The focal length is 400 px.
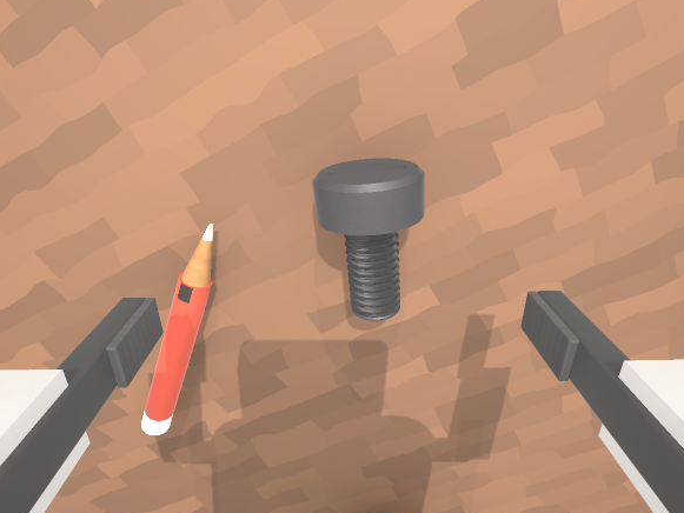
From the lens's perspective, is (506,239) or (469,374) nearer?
(506,239)

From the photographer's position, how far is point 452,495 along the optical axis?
0.192 metres

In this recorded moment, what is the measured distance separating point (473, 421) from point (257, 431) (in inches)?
3.62

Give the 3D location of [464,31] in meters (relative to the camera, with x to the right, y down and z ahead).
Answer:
(0.033, -0.061, 0.107)

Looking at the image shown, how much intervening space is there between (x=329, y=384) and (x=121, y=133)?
11.5cm

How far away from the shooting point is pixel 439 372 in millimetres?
159

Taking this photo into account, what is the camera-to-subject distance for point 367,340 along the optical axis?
6.00 inches

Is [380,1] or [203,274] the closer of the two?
[380,1]

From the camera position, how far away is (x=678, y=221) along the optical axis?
0.131m

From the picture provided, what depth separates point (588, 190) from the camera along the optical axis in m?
0.126

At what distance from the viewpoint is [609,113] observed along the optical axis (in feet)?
0.382

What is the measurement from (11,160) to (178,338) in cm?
7.6

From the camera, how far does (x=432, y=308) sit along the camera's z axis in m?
0.146

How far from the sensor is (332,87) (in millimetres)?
113

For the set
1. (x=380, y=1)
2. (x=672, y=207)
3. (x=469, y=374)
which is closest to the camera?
(x=380, y=1)

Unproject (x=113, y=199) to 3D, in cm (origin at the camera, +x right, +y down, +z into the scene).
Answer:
(-7.4, -1.8, 12.8)

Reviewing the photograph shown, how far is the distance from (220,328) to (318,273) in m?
0.044
